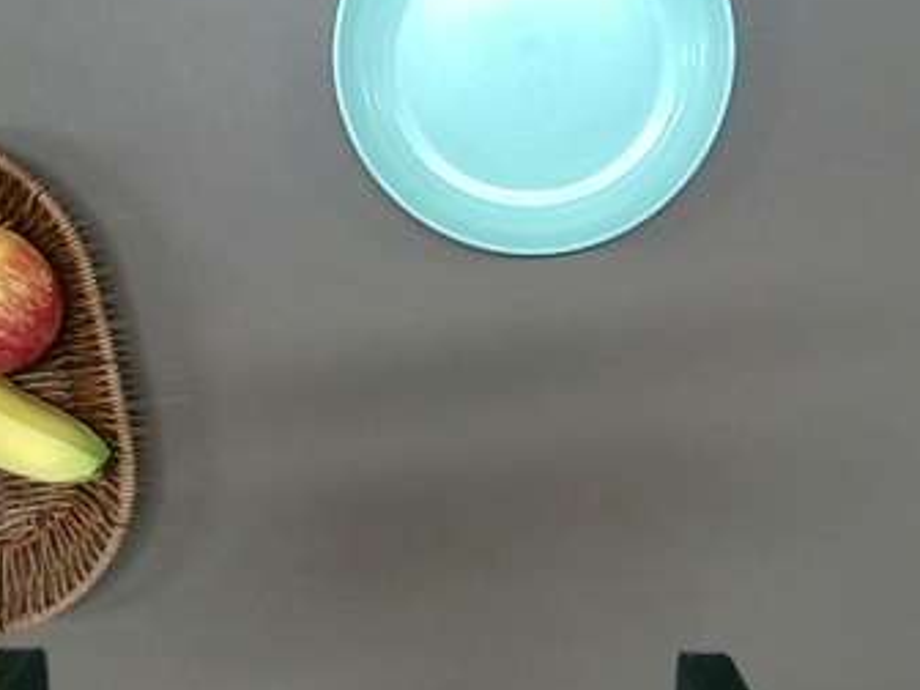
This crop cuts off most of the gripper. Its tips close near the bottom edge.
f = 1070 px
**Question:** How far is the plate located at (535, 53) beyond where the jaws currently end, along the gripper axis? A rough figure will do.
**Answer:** 39 centimeters.

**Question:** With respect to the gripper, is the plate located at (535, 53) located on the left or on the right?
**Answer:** Right.

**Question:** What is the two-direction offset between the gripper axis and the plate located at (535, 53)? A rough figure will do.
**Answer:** Right: 6 centimeters, up: 14 centimeters.

